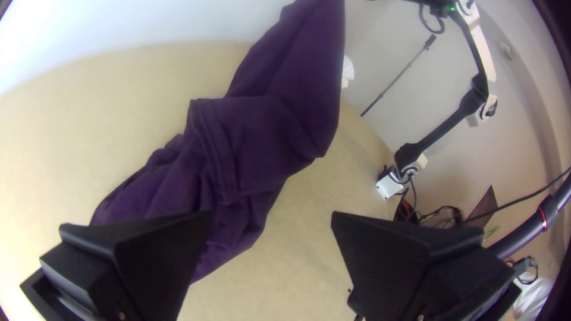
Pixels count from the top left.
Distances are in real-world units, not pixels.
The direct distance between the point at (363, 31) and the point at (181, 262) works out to one hundred fifty-four centimetres.
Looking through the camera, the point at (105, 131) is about twenty-five centimetres away.
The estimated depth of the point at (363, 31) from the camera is one hundred eight centimetres.
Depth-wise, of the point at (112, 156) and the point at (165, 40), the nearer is the point at (112, 156).
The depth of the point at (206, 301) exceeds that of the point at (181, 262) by twelve centimetres.
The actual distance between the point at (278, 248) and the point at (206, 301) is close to thirteen centimetres.
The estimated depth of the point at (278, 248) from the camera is twenty-eight centimetres.
